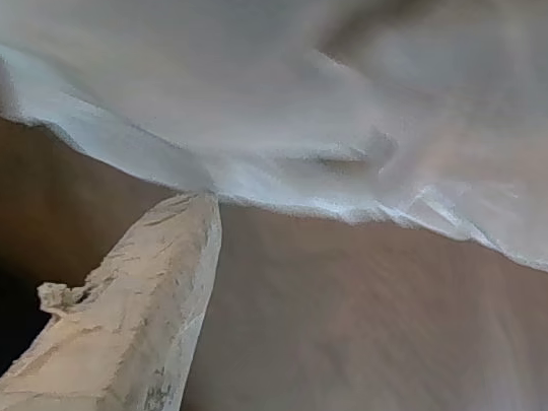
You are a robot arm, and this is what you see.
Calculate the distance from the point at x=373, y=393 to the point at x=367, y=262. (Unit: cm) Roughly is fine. 14
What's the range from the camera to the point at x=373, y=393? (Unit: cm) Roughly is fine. 57
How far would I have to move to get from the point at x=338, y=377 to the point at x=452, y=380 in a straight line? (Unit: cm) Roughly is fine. 10
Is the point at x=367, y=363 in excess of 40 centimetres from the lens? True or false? True
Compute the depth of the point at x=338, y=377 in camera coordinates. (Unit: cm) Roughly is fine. 58
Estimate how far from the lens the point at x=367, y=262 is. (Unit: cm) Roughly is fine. 51
